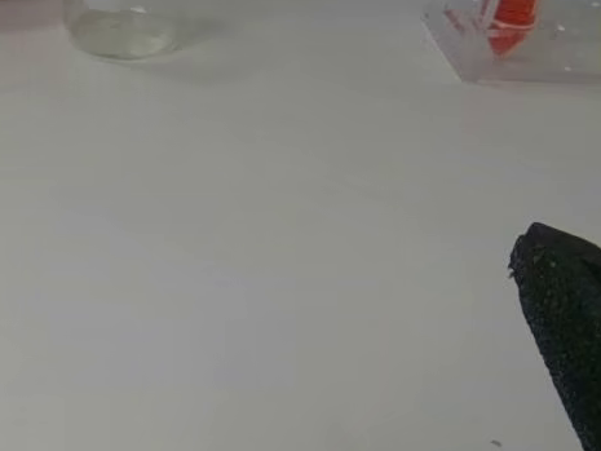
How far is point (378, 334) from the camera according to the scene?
13.70 inches

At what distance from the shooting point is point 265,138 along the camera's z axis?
0.443 m

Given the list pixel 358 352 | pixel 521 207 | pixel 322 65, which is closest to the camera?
pixel 358 352

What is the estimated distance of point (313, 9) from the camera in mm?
562

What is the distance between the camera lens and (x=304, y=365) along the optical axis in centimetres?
32.7

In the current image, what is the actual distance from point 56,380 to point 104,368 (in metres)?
0.019

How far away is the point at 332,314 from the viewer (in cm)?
35.2

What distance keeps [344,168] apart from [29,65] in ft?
0.614

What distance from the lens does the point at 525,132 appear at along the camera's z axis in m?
0.486

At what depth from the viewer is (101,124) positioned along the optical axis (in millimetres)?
428

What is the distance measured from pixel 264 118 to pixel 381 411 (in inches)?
7.68

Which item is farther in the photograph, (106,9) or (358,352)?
(106,9)

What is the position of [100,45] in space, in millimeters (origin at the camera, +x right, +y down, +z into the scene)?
(-117, -105, 482)

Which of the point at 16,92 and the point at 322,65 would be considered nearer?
the point at 16,92

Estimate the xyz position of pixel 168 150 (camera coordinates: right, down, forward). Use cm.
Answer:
(-6.7, -3.8, 42.0)

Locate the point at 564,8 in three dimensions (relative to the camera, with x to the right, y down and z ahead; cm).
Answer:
(15.8, -13.4, 57.4)

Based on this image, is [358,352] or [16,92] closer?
[358,352]

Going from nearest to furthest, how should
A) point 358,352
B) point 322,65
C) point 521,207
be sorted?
point 358,352 → point 521,207 → point 322,65

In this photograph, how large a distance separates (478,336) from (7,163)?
0.228 m

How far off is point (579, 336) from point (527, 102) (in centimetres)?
41.7

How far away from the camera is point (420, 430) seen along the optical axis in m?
0.314

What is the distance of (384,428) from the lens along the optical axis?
31.2cm

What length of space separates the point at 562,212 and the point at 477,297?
0.283ft
